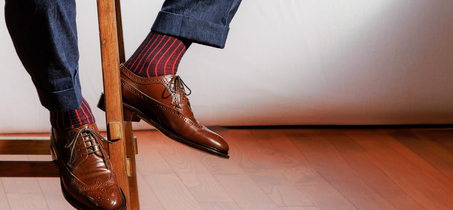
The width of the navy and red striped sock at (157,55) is 0.3 ft.
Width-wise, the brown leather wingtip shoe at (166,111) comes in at 0.4 ft.
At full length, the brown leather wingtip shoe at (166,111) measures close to 0.9 ft.
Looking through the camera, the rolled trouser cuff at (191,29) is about 4.0 ft away.
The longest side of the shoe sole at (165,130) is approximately 1.0 ft.
